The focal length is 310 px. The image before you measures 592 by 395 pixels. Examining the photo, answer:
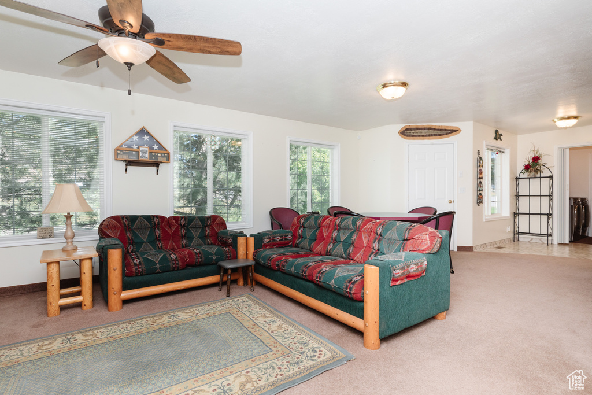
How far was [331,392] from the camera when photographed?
1.71m

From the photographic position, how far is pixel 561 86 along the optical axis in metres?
3.85

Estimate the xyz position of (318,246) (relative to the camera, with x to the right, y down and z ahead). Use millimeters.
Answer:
(257, 567, 3543)

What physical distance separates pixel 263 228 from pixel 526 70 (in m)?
4.08

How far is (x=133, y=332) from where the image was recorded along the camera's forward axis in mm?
2459

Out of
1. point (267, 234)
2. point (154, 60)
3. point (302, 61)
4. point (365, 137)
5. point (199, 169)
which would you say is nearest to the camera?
point (154, 60)

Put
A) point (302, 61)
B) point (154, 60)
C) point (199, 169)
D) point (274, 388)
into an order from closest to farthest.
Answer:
1. point (274, 388)
2. point (154, 60)
3. point (302, 61)
4. point (199, 169)

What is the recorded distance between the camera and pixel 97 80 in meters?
3.65

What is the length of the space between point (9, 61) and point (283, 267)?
3493mm

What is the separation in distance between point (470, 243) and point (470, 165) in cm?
149

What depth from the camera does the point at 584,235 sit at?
26.1 feet

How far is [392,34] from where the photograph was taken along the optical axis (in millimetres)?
2627

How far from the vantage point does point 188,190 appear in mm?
4605

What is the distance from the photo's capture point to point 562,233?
6738 mm

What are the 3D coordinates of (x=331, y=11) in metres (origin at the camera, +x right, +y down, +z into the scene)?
(0.27, -1.39, 2.29)

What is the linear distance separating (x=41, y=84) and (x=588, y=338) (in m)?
5.82

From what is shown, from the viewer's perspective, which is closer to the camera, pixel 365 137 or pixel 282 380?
pixel 282 380

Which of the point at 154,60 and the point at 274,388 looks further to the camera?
the point at 154,60

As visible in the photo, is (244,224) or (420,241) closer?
(420,241)

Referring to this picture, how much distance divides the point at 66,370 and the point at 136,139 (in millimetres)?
2898

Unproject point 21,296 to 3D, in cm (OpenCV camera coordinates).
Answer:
(-301, 109, 337)

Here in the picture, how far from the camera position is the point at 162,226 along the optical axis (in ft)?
12.7

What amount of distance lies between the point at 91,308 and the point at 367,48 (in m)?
3.65
